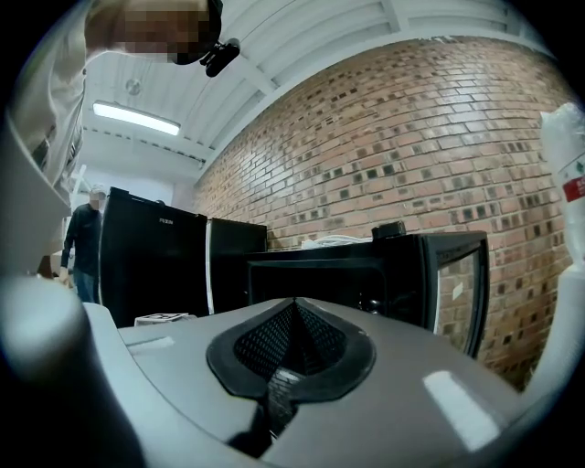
Depth to the spot at pixel (341,152), please.
1. 107.1 centimetres
2. 37.6 centimetres
3. 180.6 centimetres
4. 63.5 centimetres
4

Depth to the spot at pixel (229,125), please.
1. 113.3 centimetres
2. 165.0 centimetres
2

Depth to the spot at pixel (261,210), please.
1. 595.2 centimetres
2. 176.3 centimetres
3. 324.0 centimetres
4. 96.0 centimetres
4

Depth to the spot at pixel (330,313), please.
1. 8.2 centimetres
2. 4.5 centimetres
1

Depth to the spot at pixel (223,128), please.
1. 121.3 centimetres
2. 171.0 centimetres
3. 86.0 centimetres
2

Depth to the spot at pixel (368,142), please.
1. 97.0 centimetres
2. 55.0 centimetres
2

